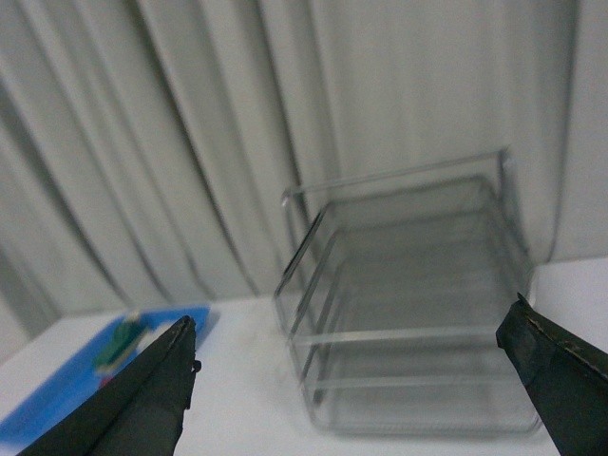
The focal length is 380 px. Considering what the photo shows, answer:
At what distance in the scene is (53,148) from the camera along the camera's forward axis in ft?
2.252

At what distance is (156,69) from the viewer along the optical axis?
608 mm

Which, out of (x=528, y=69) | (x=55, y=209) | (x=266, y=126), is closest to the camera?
(x=528, y=69)

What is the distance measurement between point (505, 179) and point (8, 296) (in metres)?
1.033

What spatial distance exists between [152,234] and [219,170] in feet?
0.707

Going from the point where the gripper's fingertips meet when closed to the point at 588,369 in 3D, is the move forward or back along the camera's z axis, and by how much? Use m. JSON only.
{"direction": "back", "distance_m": 0.028}

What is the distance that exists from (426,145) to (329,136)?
150mm

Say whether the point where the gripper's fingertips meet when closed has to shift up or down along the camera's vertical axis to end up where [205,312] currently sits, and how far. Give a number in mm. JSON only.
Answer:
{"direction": "down", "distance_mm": 132}

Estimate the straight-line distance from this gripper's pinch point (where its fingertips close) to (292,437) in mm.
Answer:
435

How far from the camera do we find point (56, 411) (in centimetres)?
62.5

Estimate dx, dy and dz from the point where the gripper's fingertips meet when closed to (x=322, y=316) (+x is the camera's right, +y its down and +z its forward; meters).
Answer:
(0.018, 0.100, 0.450)

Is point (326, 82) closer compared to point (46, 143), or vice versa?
point (326, 82)

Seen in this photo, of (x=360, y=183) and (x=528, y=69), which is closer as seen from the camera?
(x=528, y=69)

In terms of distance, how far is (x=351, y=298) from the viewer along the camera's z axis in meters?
0.683

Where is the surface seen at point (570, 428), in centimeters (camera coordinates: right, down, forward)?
(5.6, 4.1, 7.9)

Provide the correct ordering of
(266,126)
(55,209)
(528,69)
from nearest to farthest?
(528,69) < (266,126) < (55,209)

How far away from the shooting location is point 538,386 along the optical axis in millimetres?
87

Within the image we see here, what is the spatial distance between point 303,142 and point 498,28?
30.2cm

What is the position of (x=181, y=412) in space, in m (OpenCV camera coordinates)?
(-0.029, 0.043, 0.090)

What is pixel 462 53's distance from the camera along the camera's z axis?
50.2 centimetres

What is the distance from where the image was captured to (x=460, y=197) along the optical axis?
0.602 m

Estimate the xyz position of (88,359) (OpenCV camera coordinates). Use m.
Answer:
(-0.421, 0.248, 0.733)

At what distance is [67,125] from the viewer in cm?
68.2

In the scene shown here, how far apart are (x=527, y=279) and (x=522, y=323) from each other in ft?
0.963

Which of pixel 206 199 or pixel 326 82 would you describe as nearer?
pixel 326 82

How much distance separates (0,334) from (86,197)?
1.337 ft

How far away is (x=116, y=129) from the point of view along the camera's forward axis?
65.2 cm
